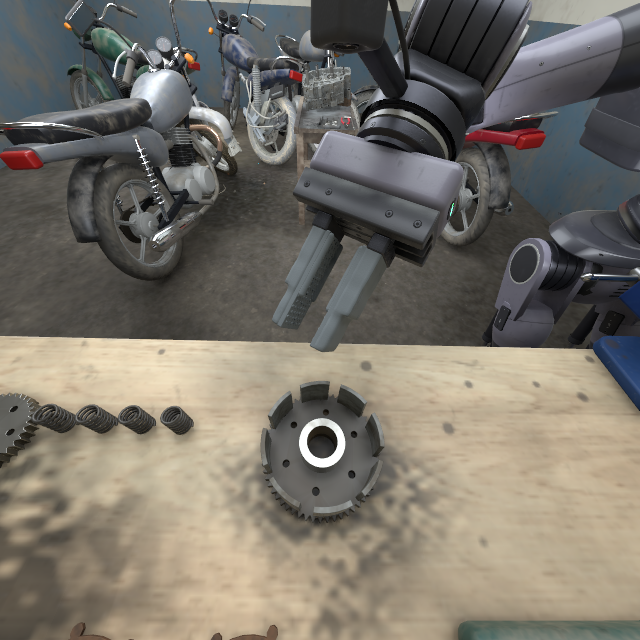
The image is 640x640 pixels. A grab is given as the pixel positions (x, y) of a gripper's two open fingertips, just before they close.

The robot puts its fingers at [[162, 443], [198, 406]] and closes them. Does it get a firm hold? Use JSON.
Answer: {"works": true}

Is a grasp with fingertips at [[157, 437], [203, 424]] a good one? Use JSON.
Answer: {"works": true}

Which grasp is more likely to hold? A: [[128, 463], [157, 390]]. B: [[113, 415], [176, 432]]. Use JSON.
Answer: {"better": "A", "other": "blocked"}

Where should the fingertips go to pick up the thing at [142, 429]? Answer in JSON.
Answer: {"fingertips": [[123, 443], [160, 404]]}

